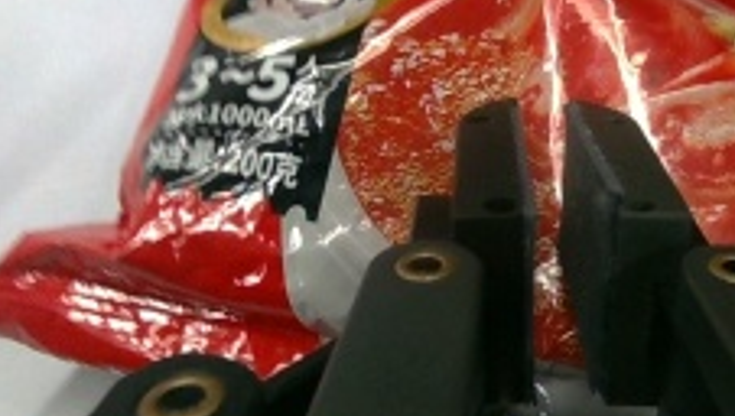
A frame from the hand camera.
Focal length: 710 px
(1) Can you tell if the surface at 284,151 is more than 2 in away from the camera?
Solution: Yep
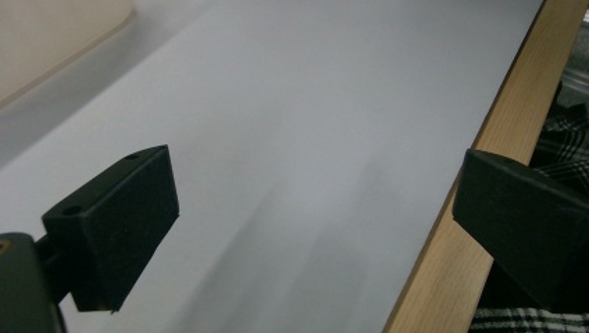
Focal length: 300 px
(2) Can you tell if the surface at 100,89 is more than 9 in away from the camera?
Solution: Nope
